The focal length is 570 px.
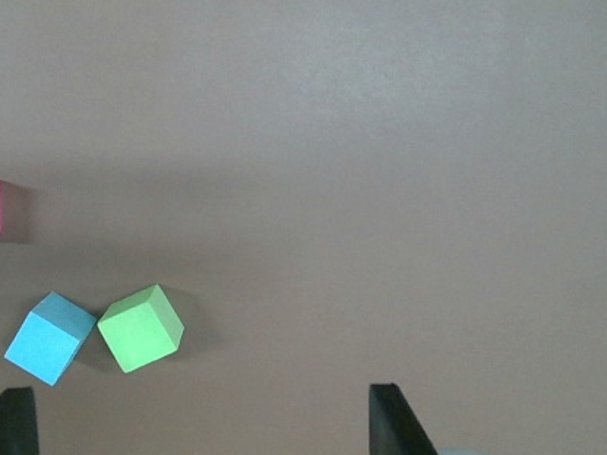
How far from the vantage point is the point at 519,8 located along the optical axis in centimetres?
57.7

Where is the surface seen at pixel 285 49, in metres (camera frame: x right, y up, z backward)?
(-0.018, 0.182, -0.568)

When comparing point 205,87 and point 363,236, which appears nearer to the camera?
point 205,87

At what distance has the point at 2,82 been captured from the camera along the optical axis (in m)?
0.55

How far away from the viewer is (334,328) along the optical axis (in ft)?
2.08

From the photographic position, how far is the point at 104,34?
1.804 ft

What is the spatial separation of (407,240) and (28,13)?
461 mm

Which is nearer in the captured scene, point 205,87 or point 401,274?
point 205,87

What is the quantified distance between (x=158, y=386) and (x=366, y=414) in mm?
235

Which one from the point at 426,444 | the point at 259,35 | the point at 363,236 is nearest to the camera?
the point at 426,444

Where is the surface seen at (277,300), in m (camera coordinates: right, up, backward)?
(-0.030, -0.079, -0.624)

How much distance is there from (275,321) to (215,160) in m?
0.19

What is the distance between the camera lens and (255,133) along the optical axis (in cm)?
58.4

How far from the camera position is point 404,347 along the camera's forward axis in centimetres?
64.5

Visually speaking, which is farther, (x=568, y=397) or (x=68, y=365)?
(x=568, y=397)

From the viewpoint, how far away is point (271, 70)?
571mm

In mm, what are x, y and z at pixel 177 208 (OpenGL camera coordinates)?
(-135, 20, -594)

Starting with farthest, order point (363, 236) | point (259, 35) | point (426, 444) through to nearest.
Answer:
point (363, 236), point (259, 35), point (426, 444)

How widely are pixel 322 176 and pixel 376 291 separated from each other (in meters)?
0.14

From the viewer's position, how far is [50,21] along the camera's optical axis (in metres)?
0.54

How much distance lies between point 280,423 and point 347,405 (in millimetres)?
78

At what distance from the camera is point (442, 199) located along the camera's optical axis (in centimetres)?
61.3

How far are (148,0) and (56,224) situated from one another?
25.6 centimetres
